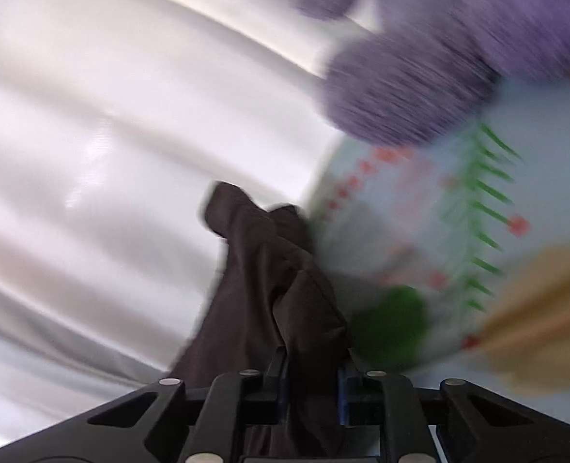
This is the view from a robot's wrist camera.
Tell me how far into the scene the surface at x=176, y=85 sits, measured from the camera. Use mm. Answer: 424 millimeters.
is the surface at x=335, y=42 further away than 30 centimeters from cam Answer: Yes.
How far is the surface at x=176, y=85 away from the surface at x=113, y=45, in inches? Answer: 5 inches.
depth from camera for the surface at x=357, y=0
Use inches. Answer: 10 inches.
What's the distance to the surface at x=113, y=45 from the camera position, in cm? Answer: 40 centimeters.
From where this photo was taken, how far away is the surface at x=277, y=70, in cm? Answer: 43 centimeters.
